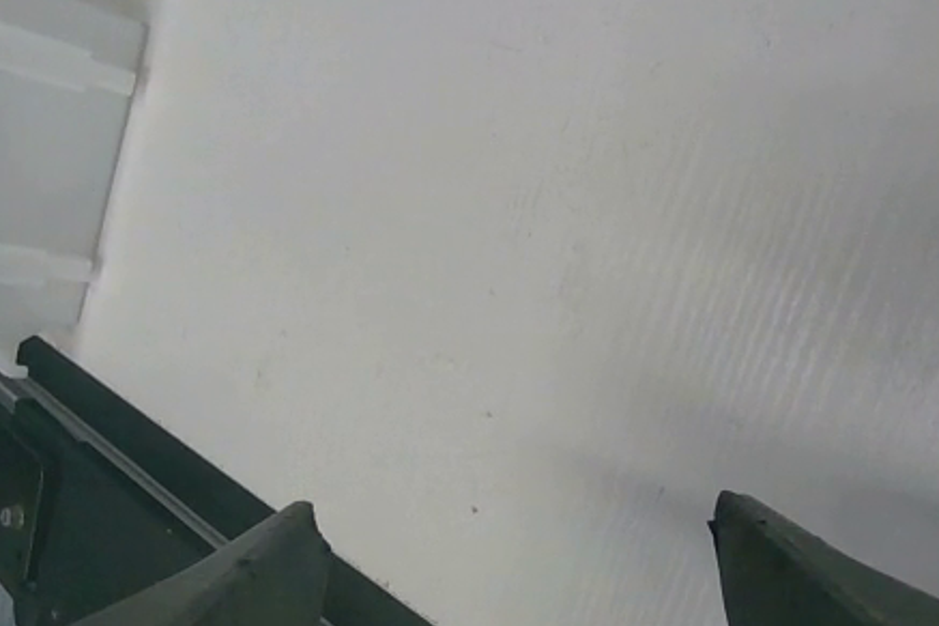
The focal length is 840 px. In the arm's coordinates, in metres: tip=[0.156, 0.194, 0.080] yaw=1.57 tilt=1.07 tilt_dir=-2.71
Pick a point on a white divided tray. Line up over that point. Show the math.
White divided tray: at (11, 74)
Going straight down, the gripper lands at: (700, 493)
Error right in the image ≈ -0.269 m
Error up in the image ≈ 0.161 m
Image right, in the arm's axes = (cos(yaw), sin(yaw)) = (cos(1.57), sin(1.57)) = (0.001, 1.000)
Image up, in the arm's axes = (-sin(yaw), cos(yaw)) = (-1.000, 0.001)
Move = error right × image right + error up × image up = -0.269 × (0.001, 1.000) + 0.161 × (-1.000, 0.001) = (-0.161, -0.269) m
Goal = tip + move = (0.156, 0.194) + (-0.161, -0.269) = (-0.005, -0.075) m
Distance to move = √((-0.161)² + (-0.269)²) = 0.313 m
Already lined up (within 0.02 m)? 0.313 ≥ 0.02, so no
